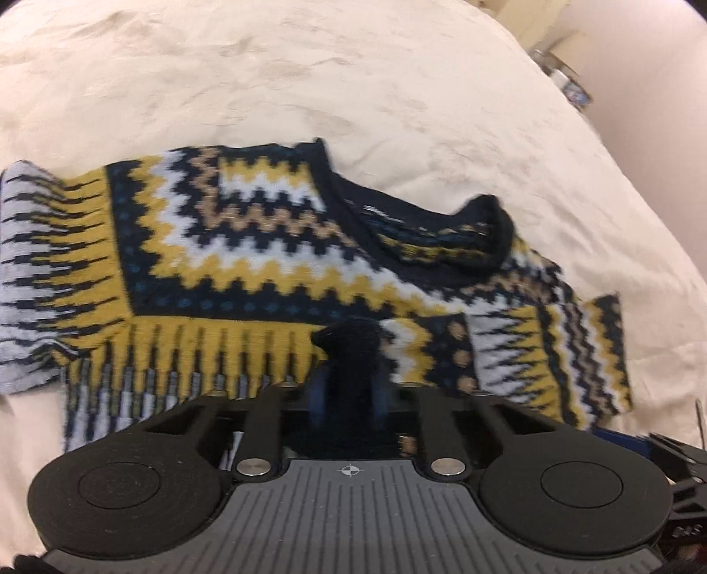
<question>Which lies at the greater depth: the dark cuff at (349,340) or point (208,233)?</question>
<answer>Point (208,233).</answer>
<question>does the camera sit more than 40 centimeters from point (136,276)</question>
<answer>No.</answer>
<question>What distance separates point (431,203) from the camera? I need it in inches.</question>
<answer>10.0 inches.</answer>
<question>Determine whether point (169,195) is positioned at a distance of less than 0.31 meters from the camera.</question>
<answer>Yes.</answer>
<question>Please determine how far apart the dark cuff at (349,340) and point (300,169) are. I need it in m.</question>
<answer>0.136 meters.</answer>
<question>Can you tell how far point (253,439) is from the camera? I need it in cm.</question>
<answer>6.9 centimeters.</answer>
